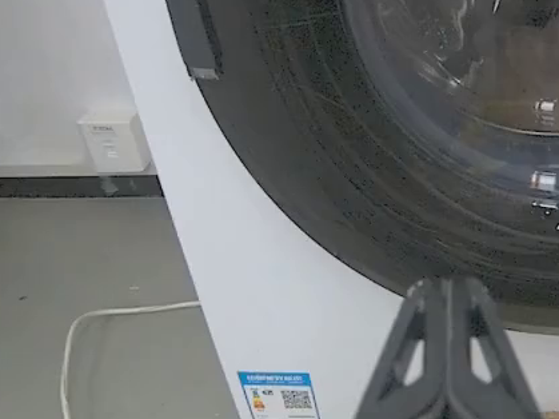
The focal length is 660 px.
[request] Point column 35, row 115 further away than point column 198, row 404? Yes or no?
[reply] yes
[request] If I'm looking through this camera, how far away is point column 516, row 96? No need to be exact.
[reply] approximately 0.45 m
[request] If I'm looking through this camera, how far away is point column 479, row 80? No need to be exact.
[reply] approximately 0.45 m
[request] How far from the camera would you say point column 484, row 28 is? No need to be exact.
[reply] approximately 0.43 m
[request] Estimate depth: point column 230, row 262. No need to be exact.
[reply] approximately 0.55 m
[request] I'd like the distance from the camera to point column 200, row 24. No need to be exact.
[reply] approximately 0.41 m
